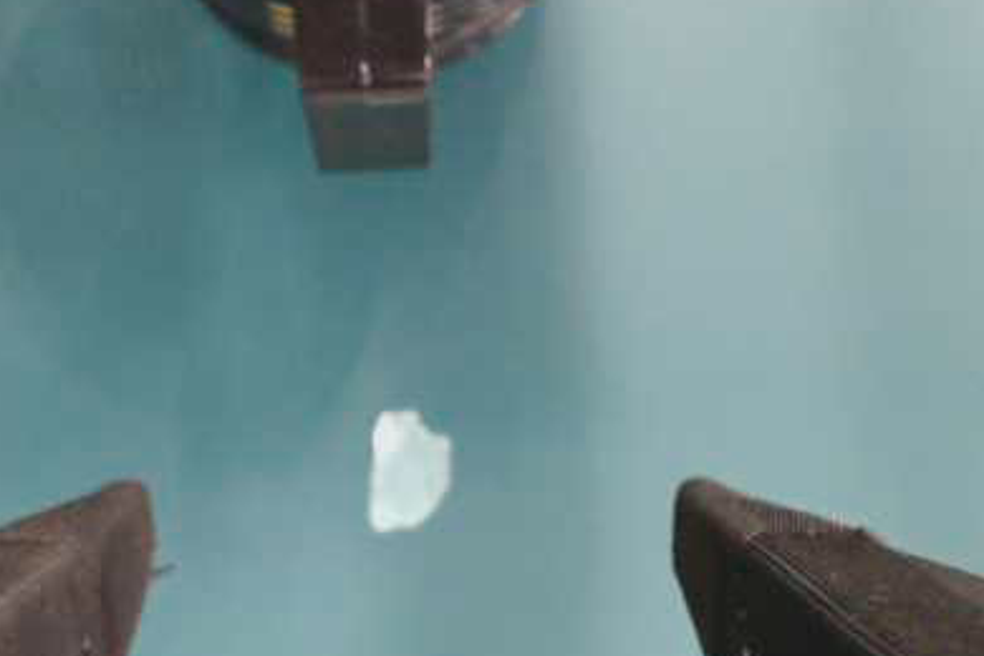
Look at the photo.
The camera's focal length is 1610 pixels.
Length of the small pale scrap at [410, 478] (longest side) (cm)? Answer: 1.8
Planning a pinch grasp on the small pale scrap at [410, 478]: how wide is it (cm)? Answer: 1.2
